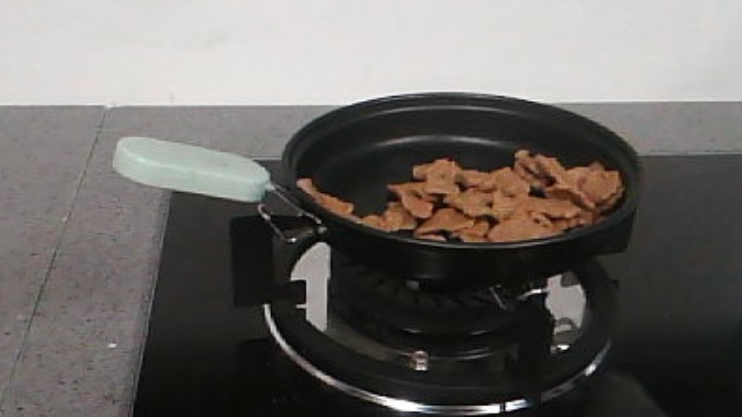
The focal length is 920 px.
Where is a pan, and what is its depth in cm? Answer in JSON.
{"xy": [363, 147], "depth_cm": 48.4}
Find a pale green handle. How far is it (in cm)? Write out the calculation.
Location: (171, 166)
Endpoints: (113, 155), (268, 183)
Apparent size = √((268 - 113)² + (183 - 155)²) = 158 px
Real size ≈ 6.4 cm
Distance = focal length · real size / apparent size = 920 · 6.4 / 158 = 37.3 cm
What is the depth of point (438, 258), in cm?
36.3
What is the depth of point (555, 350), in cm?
43.2
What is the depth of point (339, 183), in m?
0.459
